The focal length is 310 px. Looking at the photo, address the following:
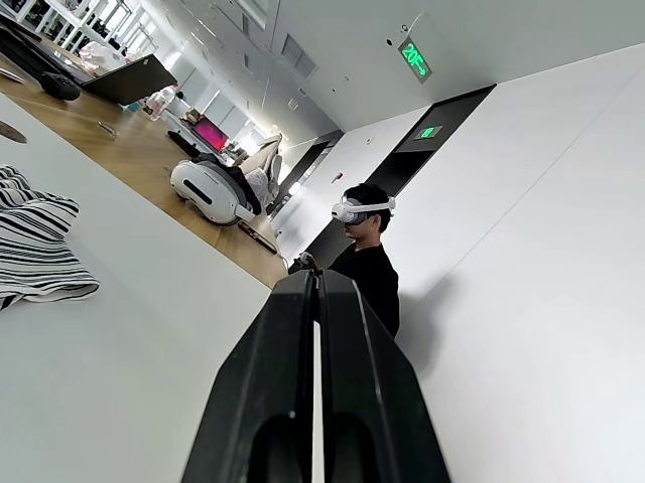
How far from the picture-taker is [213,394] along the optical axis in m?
0.061

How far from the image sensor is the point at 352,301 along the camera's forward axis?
7.3cm

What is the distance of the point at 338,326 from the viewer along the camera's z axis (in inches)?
2.60

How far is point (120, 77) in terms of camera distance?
0.928m

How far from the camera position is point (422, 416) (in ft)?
0.188

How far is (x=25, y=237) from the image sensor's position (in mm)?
242
